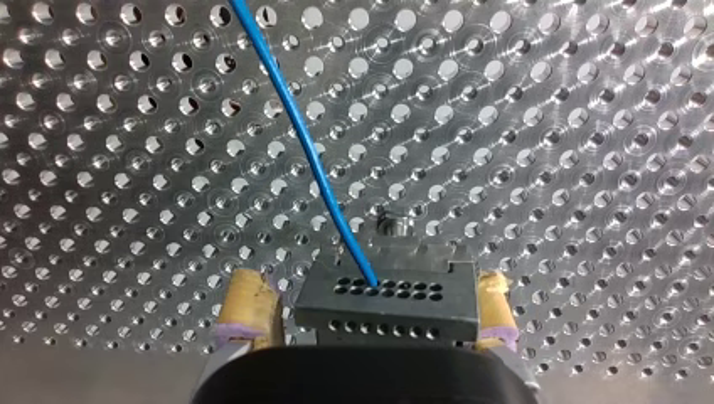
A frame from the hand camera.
What is the distance between the camera and the spot at pixel [335, 233] in mm? 278
Would the spot at pixel [155, 125] be farther from the viewpoint than the spot at pixel [209, 322]? nope
What's the depth of the spot at pixel [293, 147] in this frame in mm? 255
Please tell me the depth of the spot at pixel [303, 59] as seen from the camera. (Unit: mm) 234
